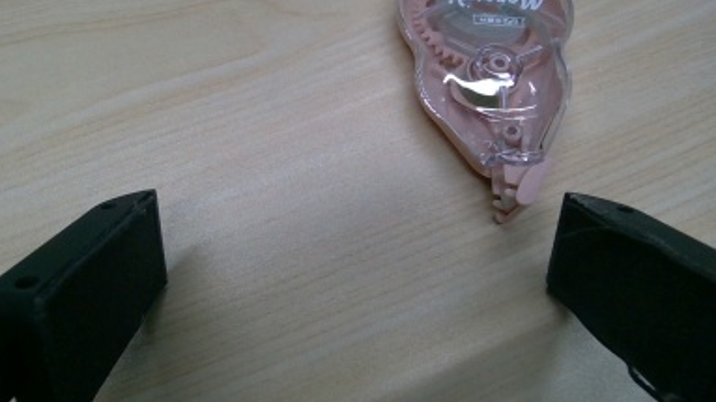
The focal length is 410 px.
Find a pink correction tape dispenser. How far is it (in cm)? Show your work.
Position in the image: (486, 14)
Edge pixels: (417, 92), (567, 92)
Apparent size = 567 - 417 = 150 px
Actual size ≈ 4.2 cm
Distance from the camera = focal length * actual size / apparent size = 410 * 4.2 / 150 = 11.5 cm
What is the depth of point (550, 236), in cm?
10.4
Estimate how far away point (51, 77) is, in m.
0.129
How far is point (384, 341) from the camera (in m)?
0.094
